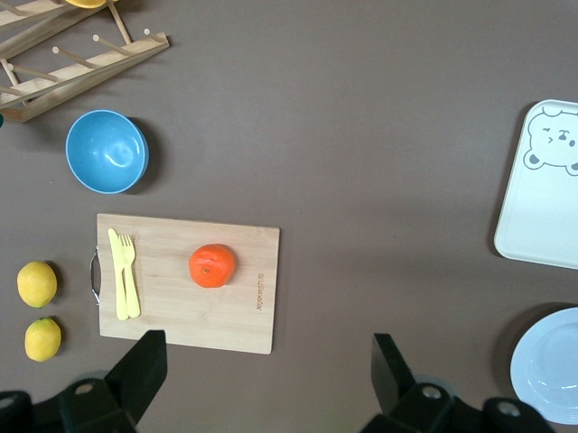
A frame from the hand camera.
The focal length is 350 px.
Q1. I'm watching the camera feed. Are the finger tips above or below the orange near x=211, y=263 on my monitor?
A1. The finger tips appear below the orange near x=211, y=263 in the picture.

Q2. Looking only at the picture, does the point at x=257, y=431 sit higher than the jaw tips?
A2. No.

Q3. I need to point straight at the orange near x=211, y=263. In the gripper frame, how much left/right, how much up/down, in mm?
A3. Go 120 mm left and 44 mm down.

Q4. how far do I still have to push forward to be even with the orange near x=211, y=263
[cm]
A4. Something like 40.2 cm.

